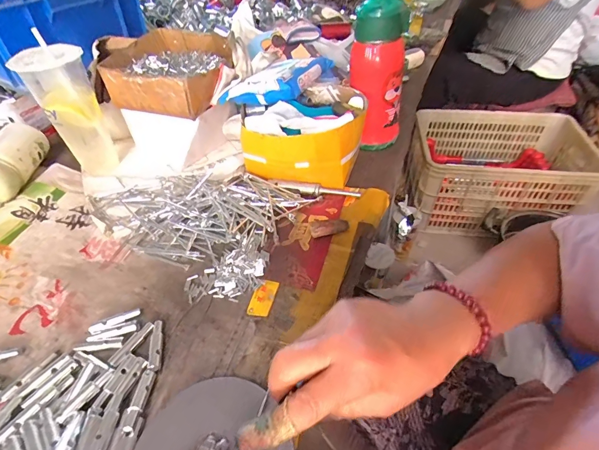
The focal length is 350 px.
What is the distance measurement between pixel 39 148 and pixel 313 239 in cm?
50.2

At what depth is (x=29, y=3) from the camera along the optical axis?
537mm

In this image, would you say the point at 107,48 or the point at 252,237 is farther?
the point at 107,48

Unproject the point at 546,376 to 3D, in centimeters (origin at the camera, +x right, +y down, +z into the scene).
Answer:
(48.7, 29.8, 68.0)

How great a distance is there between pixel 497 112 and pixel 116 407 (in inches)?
55.59

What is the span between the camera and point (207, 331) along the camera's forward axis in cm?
36.0

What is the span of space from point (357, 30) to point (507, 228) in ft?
2.670

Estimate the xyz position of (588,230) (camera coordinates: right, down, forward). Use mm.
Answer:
(265, 5, 316)

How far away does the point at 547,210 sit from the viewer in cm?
107.2

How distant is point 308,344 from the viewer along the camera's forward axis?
0.238m

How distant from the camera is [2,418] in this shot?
0.989 ft

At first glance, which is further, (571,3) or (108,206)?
(571,3)

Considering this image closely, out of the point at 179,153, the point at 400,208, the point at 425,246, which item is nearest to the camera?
the point at 179,153

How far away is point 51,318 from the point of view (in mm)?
385

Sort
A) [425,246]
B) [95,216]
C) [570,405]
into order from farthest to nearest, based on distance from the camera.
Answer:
[425,246]
[95,216]
[570,405]

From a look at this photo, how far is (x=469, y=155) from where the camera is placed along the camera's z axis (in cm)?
134.5

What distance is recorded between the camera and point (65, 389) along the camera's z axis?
31.9 cm

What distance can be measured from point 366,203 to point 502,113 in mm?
1069

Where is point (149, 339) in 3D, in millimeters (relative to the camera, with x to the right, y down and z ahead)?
(-153, 118, 354)

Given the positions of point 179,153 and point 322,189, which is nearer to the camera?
point 322,189

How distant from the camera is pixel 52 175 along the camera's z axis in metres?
0.562

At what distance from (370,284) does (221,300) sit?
70.2 centimetres

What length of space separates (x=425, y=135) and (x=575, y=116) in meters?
0.577
